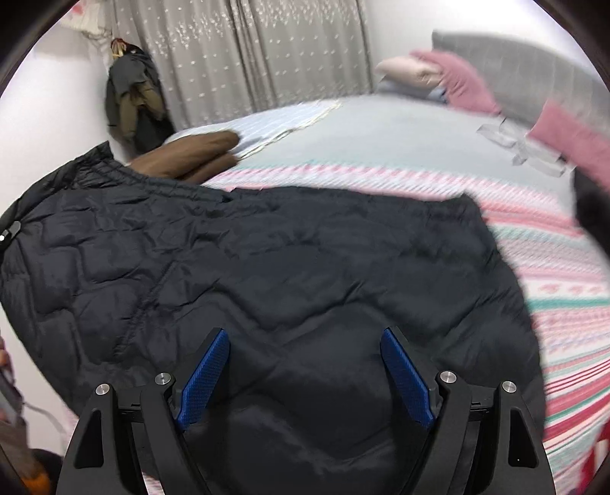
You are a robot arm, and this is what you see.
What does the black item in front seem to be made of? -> It seems to be made of quilted, padded synthetic fabric.
How much extra distance from the camera does the bed at (381, 137) have compared with the brown garment at (191, 152), in centimetres? Tell me briefly. -> About 9.5 cm further away.
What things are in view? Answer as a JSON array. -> ["black quilted garment", "bed", "striped bedding", "pillows", "folded brown cloth", "curtains", "hanging clothes", "gripper fingers"]
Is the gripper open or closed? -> The gripper is open.
